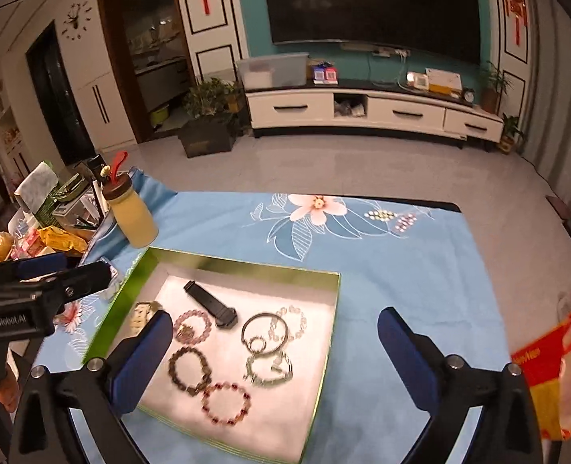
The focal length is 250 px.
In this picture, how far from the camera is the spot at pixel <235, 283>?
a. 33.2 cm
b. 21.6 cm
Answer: a. 33.2 cm
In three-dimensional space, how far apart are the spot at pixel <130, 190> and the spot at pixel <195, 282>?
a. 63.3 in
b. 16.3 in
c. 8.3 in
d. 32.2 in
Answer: c. 8.3 in
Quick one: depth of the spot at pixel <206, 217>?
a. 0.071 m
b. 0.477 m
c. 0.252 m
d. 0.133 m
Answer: b. 0.477 m
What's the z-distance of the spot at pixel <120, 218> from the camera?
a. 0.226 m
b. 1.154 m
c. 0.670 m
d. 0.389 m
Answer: d. 0.389 m
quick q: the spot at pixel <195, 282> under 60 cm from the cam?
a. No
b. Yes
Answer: b. Yes
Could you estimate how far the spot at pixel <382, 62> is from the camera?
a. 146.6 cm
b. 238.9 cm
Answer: a. 146.6 cm
